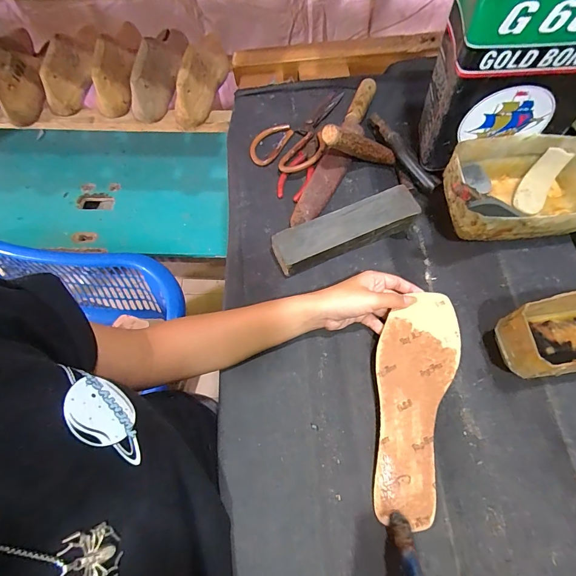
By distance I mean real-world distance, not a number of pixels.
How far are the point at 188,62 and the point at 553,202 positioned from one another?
0.604 meters

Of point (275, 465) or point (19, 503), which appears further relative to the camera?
point (275, 465)

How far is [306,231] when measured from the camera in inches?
17.95

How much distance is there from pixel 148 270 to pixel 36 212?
33.3cm

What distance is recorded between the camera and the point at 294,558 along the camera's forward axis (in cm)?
34.0

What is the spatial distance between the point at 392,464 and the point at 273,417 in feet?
0.430

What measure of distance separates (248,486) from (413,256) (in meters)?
0.366

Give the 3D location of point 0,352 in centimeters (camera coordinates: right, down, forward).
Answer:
(-16.4, 3.7, 20.2)

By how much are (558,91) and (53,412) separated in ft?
1.855

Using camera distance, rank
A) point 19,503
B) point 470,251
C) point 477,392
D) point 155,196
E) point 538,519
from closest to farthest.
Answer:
point 19,503 < point 538,519 < point 477,392 < point 470,251 < point 155,196

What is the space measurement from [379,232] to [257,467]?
317 mm

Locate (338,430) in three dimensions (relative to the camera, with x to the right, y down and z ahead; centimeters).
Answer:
(5.5, 15.7, 39.0)

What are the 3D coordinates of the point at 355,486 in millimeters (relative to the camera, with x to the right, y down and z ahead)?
(70, 205, 367)

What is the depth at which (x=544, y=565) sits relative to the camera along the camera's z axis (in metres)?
0.348

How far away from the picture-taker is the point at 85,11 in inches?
31.43

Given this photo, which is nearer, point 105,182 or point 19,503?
point 19,503

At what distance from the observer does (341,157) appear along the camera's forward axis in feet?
1.723

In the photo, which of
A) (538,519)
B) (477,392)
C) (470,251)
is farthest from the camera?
(470,251)

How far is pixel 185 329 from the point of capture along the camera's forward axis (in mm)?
385

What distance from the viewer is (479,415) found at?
16.55 inches

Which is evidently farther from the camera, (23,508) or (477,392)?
(477,392)

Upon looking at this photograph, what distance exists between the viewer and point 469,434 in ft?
1.346

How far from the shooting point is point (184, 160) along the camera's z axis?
914 millimetres
